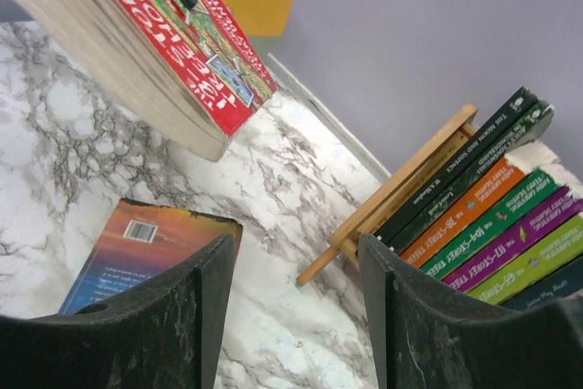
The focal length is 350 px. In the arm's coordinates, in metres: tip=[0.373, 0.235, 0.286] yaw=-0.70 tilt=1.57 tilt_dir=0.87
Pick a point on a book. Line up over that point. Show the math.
Book: pixel (166, 52)
Going straight down, the gripper lands at: (210, 381)
Gap right in the image ≈ -0.073 m
Gap up in the image ≈ 0.079 m
Image right, in the arm's axes = (cos(yaw), sin(yaw)) = (cos(-0.70), sin(-0.70)) = (0.765, -0.644)
Image up, in the arm's axes = (-sin(yaw), cos(yaw)) = (0.644, 0.765)
Move = gap right · image right + gap up · image up = -0.073 · (0.765, -0.644) + 0.079 · (0.644, 0.765) = (-0.005, 0.107) m
Target = tip + move = (0.373, 0.235) + (-0.005, 0.107) = (0.368, 0.342) m
Distance to move = √((-0.005)² + 0.107²) = 0.107 m
Lined up to begin with (within 0.02 m)? 0.107 ≥ 0.02, so no
